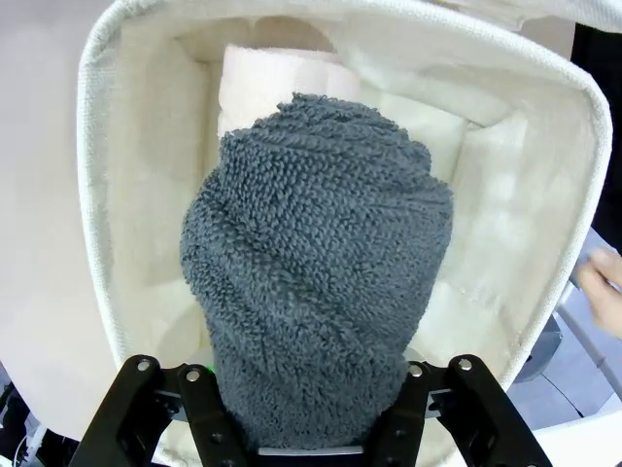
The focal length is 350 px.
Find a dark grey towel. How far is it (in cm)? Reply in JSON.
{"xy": [318, 224], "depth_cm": 8.1}
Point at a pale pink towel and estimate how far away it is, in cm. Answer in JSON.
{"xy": [262, 78], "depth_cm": 14.2}
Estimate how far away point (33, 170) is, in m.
0.222
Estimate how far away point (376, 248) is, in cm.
8.2
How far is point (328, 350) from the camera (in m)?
0.080
